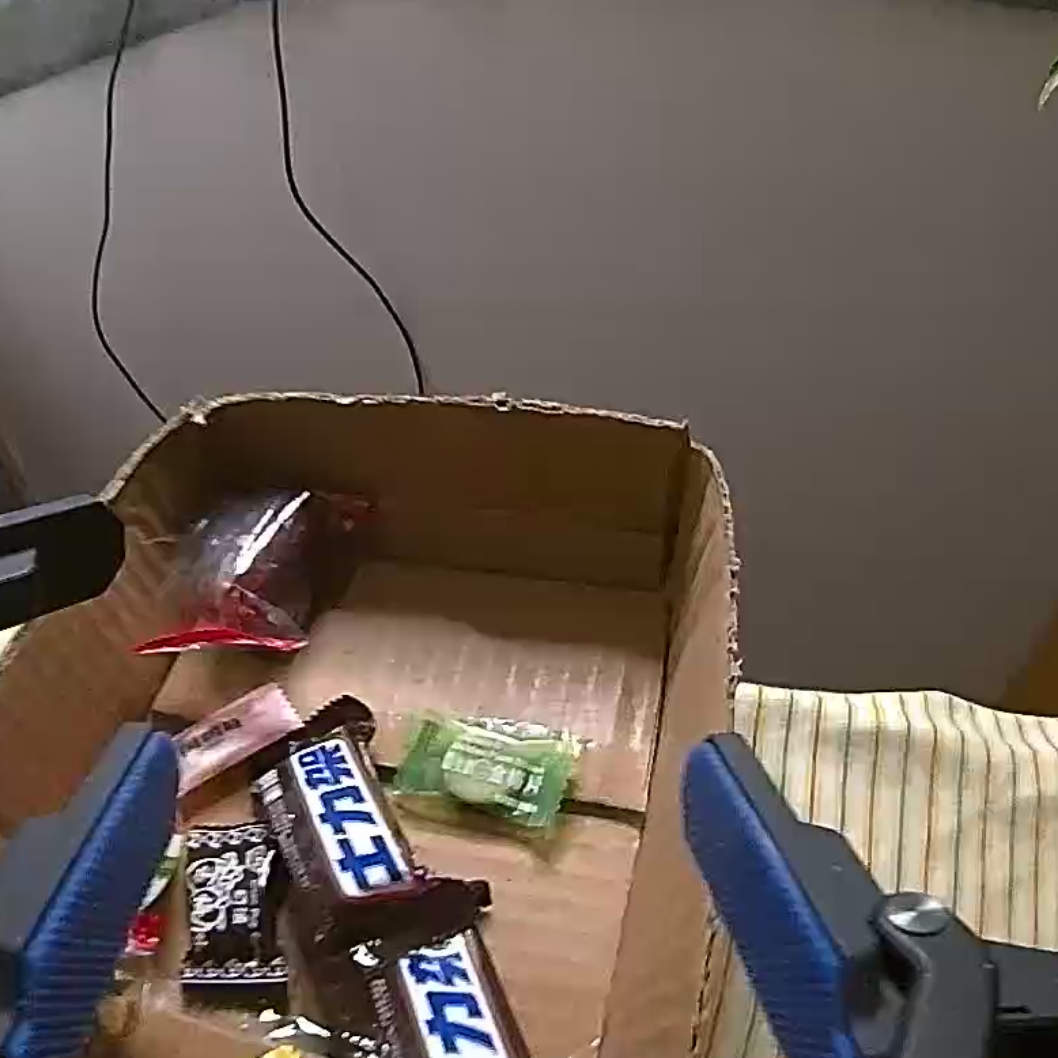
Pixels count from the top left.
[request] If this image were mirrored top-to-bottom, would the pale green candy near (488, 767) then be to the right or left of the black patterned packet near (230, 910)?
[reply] right
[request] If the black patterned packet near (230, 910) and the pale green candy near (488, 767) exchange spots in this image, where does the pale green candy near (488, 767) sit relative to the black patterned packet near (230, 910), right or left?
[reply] left
